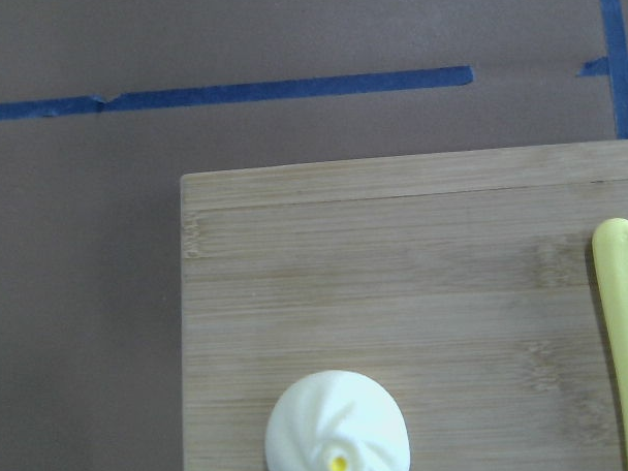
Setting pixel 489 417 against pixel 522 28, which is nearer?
pixel 489 417

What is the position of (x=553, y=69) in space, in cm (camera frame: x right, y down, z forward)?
(12.1, -8.4, 24.0)

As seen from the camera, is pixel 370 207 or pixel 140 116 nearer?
pixel 370 207

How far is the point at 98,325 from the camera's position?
0.801ft

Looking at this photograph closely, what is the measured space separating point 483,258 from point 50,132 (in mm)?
234

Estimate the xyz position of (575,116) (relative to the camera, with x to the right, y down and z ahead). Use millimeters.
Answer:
(130, -59, 236)

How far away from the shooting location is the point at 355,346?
215 mm

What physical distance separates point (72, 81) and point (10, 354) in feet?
0.488

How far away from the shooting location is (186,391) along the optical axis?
0.220 metres

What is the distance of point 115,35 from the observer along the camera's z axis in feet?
0.862

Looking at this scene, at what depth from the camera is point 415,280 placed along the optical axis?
0.217m

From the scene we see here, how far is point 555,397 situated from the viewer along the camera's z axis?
20.5cm

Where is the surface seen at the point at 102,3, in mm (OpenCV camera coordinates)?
(-118, -130, 266)

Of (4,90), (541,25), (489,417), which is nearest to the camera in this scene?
(489,417)

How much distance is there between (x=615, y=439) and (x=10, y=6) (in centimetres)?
37.6

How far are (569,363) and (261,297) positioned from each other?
13.8 cm

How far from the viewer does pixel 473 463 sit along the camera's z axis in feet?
0.671

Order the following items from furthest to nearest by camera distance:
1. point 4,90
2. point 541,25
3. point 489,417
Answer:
point 4,90 > point 541,25 > point 489,417

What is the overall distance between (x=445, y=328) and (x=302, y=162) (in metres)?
0.107

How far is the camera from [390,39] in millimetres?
250

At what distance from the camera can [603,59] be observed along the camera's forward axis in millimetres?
239

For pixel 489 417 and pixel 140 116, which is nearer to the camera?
pixel 489 417

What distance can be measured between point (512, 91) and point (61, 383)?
0.272 metres
